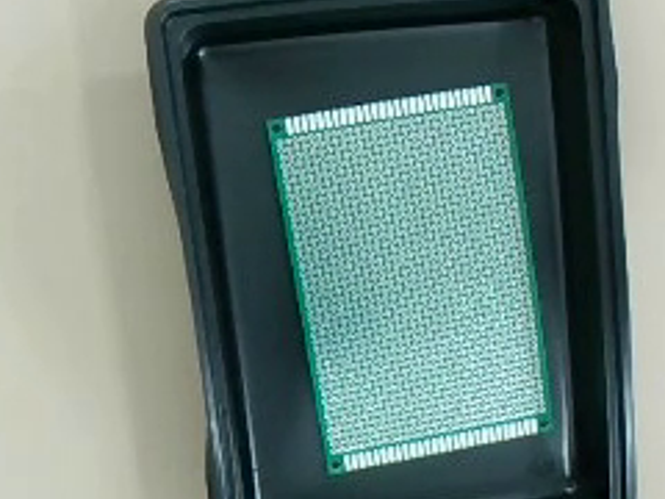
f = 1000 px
Q: Wider than 2in? I mean the thin speckled pale green BCB.
A: Yes.
Q: What depth would a depth sensor at the camera report for the thin speckled pale green BCB? Tell me briefly.
A: The depth is 12.8in.
Q: Measure longest side of the thin speckled pale green BCB. Tell me briefly.
A: 4.7in or so.
